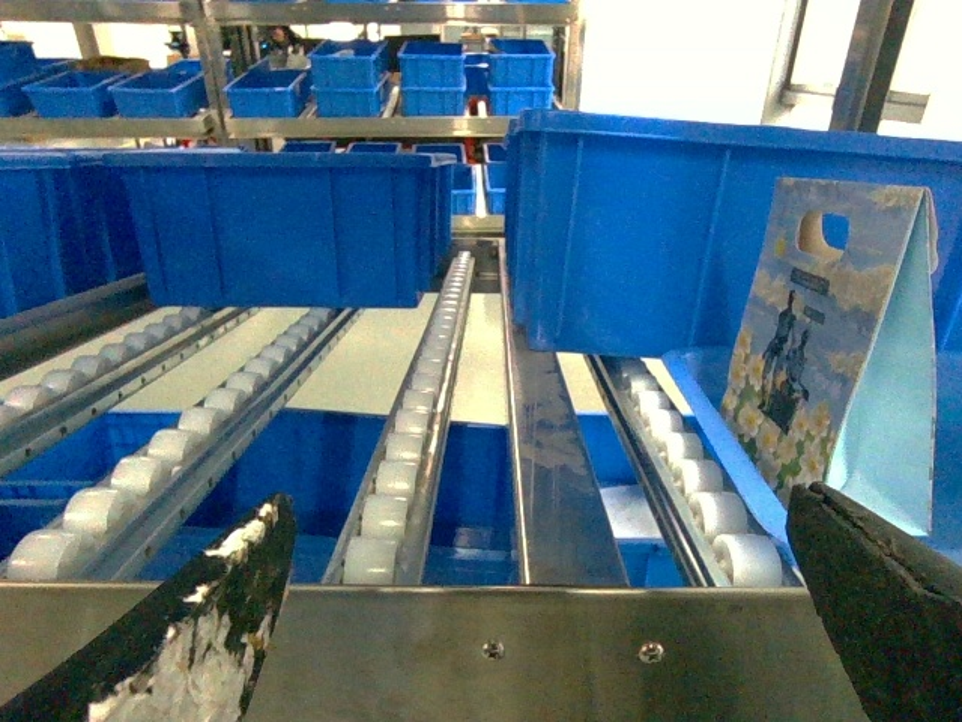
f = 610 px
<question>how far is the flower gift bag away from the gripper tips
Tell me briefly.</question>
<answer>Distance from the claw tips to the flower gift bag is estimated at 8.3 inches.</answer>
